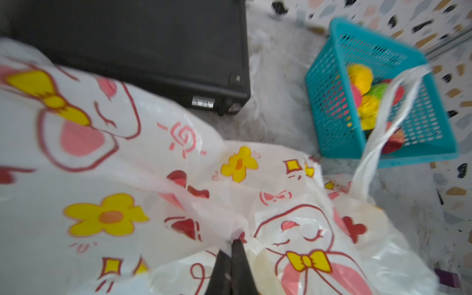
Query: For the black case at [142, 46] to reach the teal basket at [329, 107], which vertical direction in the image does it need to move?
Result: down
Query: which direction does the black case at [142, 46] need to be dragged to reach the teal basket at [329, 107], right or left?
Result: right
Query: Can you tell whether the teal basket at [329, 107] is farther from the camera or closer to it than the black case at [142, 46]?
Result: farther
